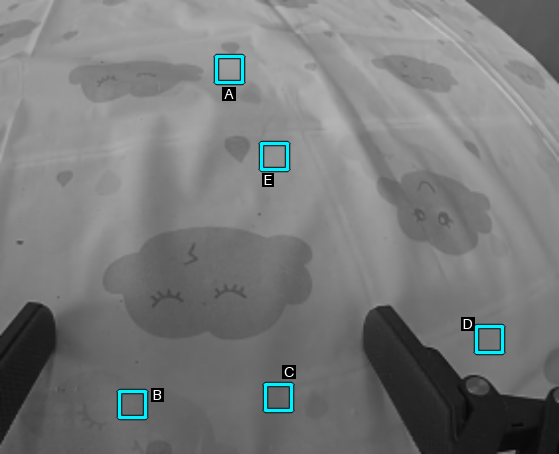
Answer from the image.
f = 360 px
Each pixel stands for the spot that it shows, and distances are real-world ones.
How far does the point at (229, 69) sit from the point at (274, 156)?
2.7 inches
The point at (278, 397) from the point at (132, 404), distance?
1.7 inches
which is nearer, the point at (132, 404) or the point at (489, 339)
The point at (132, 404)
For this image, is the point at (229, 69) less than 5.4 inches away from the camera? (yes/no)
No
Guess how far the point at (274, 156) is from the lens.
6.2 inches
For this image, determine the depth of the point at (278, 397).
4.1 inches
